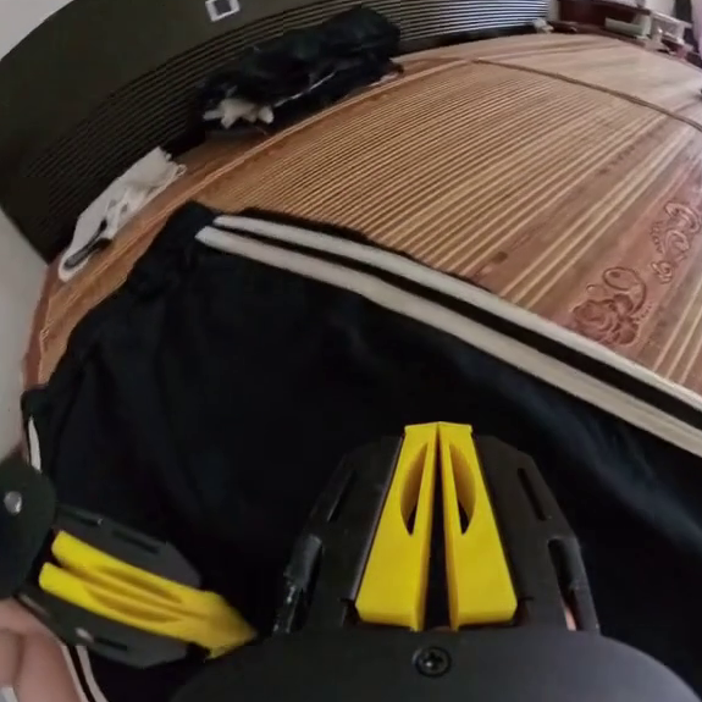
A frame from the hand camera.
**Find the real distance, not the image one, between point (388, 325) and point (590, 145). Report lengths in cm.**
roughly 38.0 centimeters

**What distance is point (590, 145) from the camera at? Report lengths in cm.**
Roughly 33.6 centimeters.

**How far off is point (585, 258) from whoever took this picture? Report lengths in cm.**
I'd estimate 24.4 centimeters.

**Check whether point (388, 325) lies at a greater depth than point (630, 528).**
Yes

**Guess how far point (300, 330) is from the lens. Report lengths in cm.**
I'd say 28.7 centimeters.

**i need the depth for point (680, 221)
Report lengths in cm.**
Its depth is about 23.4 centimeters.

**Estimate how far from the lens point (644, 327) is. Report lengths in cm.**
19.4 centimeters.

